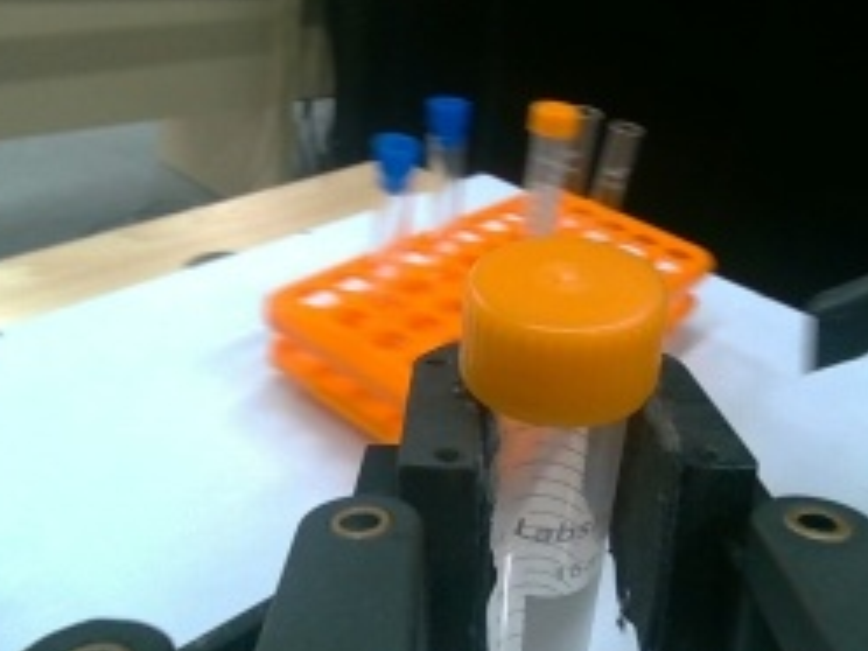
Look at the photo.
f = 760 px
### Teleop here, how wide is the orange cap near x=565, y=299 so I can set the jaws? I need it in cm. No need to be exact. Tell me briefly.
Measured across, the orange cap near x=565, y=299 comes to 2 centimetres.

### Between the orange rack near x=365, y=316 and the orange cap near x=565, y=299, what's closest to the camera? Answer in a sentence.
Depth-wise, of the orange rack near x=365, y=316 and the orange cap near x=565, y=299, the nearer is the orange cap.

